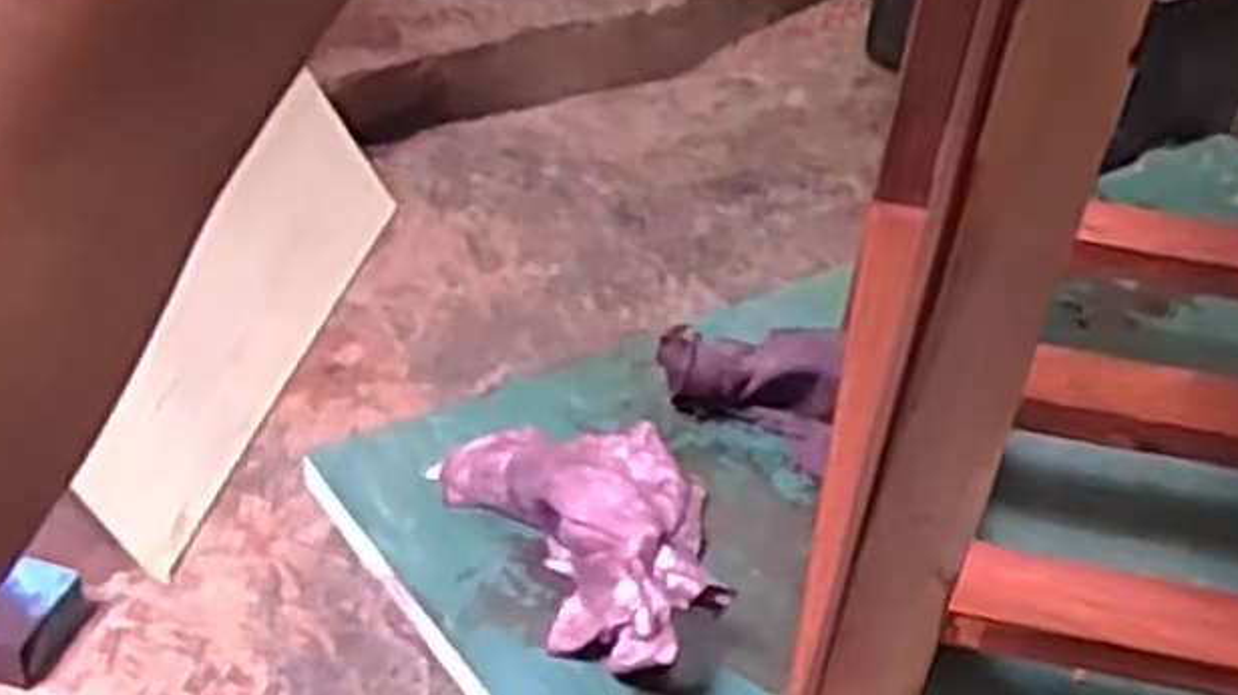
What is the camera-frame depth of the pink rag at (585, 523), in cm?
64.2
